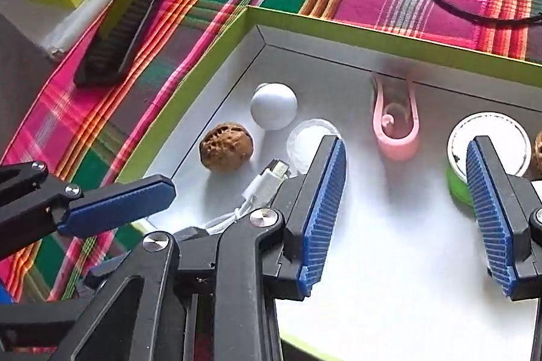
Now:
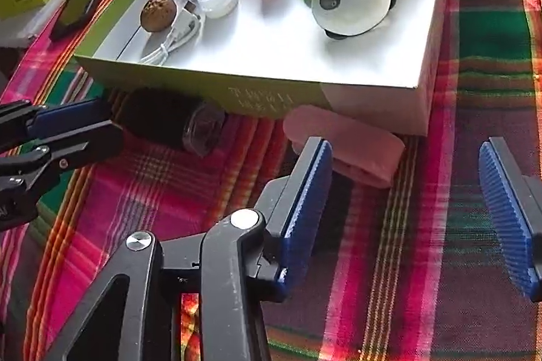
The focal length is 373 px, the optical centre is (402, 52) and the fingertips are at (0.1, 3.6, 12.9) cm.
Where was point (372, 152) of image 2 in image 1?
out of view
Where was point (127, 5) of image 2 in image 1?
[182, 112]
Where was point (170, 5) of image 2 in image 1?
[246, 147]
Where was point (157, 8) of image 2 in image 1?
[227, 153]
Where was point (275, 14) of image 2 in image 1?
[408, 207]
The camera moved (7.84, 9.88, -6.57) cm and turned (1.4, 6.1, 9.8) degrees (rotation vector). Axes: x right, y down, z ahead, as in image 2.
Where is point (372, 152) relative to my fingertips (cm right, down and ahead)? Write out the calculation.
Same point in image 1: out of view, so can't triangulate
Depth by eye ≈ 13.3 cm
Right of the camera = (x − centre x) × depth ÷ focal length = (372 − 402) × 13.3 ÷ 373 = -1.1 cm
Down from the camera = (y − centre y) × depth ÷ focal length = (152 − 52) × 13.3 ÷ 373 = 3.6 cm
Offset = (right, down, depth) − fingertips = (-1.1, 3.6, 13.3) − (0.1, 3.6, 12.9) = (-1.2, 0.0, 0.4) cm
Between the fingers? yes
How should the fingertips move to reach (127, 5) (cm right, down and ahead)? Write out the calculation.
Same point in image 1: (182, 112)
Lens distortion: too large to triangulate
Depth by eye ≈ 22.9 cm
Right of the camera ≈ -21.3 cm
Down from the camera ≈ -3.7 cm
Offset = (right, down, depth) − fingertips = (-21.3, -3.7, 22.9) − (0.1, 3.6, 12.9) = (-21.4, -7.3, 10.0) cm
Between the fingers? no
